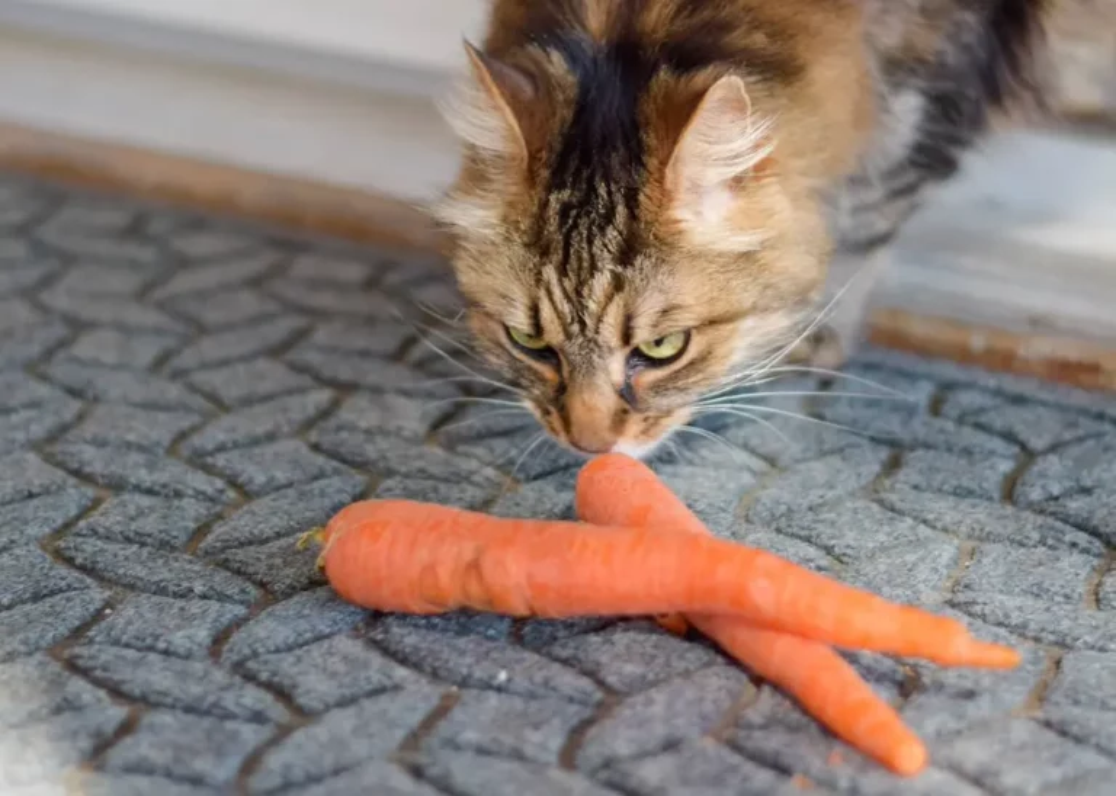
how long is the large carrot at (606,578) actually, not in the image 0.200 m end to end.
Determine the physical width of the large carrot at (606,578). Maybe 0.034 m.
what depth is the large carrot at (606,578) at I'd say 0.566 m.
